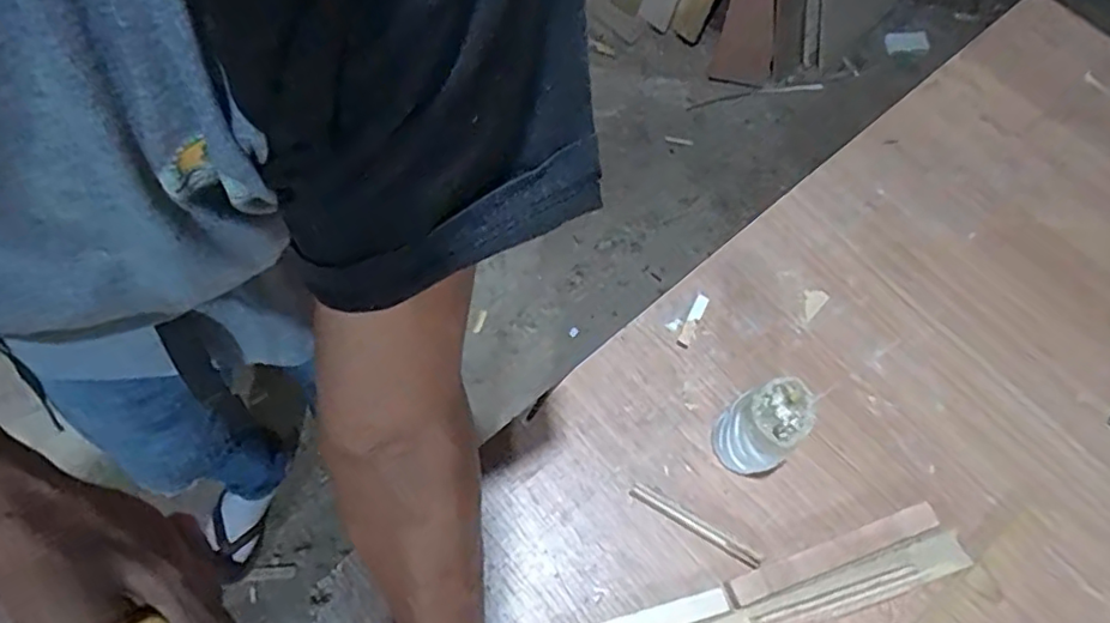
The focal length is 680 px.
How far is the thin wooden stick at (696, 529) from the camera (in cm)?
59.8
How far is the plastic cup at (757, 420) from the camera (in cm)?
58.4
